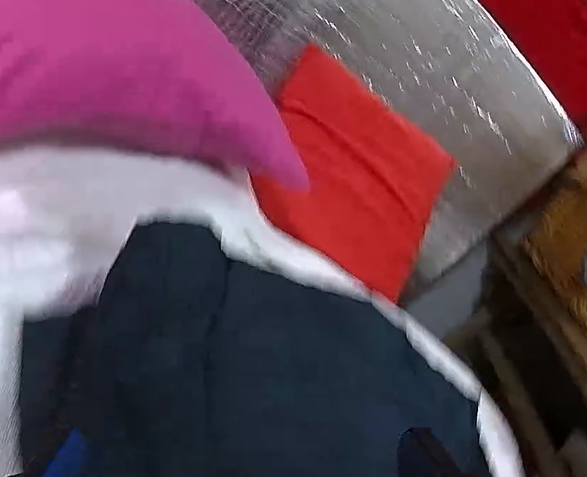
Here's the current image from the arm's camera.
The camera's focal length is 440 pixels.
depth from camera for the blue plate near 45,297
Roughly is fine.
I'd need a view that shows the blue plate, and this one doesn't.
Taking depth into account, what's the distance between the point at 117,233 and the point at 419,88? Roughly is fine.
73 cm
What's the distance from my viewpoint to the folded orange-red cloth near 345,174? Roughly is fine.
78 cm
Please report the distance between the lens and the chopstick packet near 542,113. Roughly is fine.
I can't see the chopstick packet here.
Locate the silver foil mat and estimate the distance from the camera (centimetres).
379,4, 77 cm
